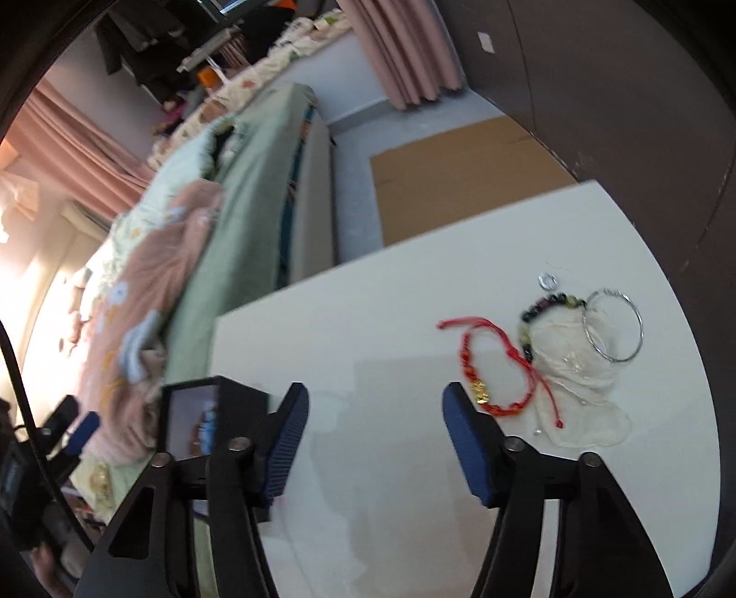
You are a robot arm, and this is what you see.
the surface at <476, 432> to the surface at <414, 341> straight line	117 millimeters.
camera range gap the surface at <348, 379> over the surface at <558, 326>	52 millimeters.
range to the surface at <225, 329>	295 millimeters.
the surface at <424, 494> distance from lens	148 millimeters.
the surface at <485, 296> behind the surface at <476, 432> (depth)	106 millimeters.
